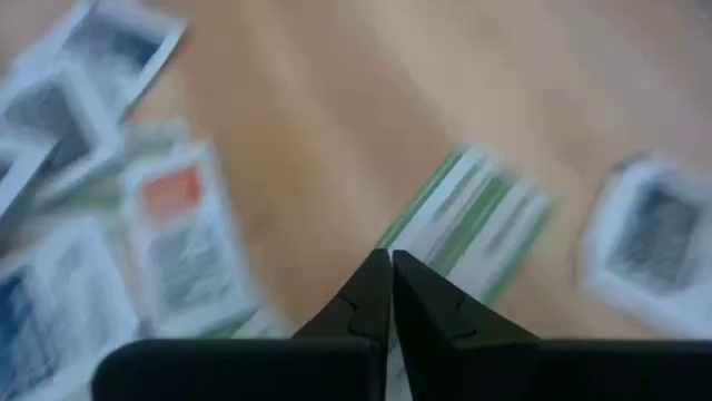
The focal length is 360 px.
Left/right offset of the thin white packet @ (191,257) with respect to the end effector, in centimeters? Left: 6.4 cm
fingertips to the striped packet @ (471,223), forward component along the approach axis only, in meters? About 0.014 m
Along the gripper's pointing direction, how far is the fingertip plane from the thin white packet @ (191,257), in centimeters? About 0.6 cm
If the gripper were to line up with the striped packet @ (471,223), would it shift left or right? Right
